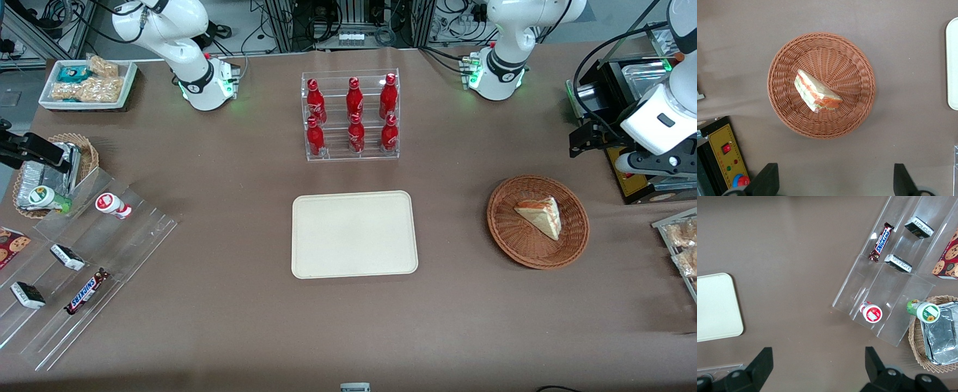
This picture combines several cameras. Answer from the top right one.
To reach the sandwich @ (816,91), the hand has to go left.
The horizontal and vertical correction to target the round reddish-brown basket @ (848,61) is zero centimetres right and ten centimetres up.
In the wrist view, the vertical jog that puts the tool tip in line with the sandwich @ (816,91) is three centimetres up.
